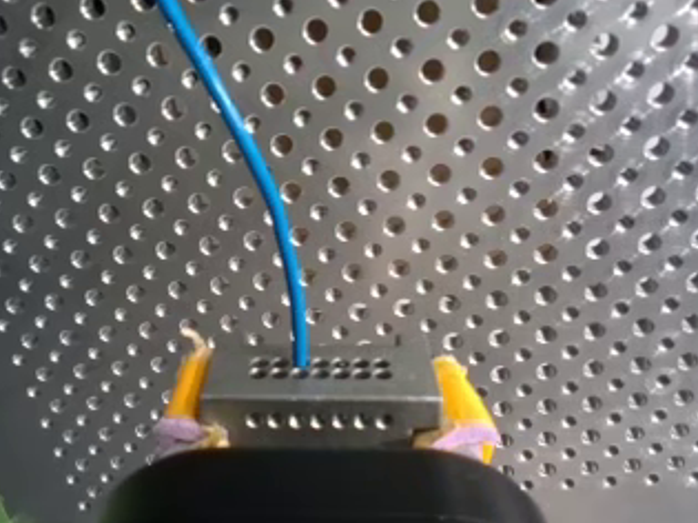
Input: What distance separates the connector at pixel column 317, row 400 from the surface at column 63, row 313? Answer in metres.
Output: about 0.234 m
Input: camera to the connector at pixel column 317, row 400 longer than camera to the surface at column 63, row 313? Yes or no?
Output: no
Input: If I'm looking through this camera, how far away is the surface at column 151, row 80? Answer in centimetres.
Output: about 25.6 cm
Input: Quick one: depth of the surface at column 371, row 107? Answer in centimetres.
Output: about 25.7 cm
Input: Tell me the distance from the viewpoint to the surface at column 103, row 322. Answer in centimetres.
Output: about 30.9 cm
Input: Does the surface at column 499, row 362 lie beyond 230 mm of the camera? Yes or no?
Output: yes
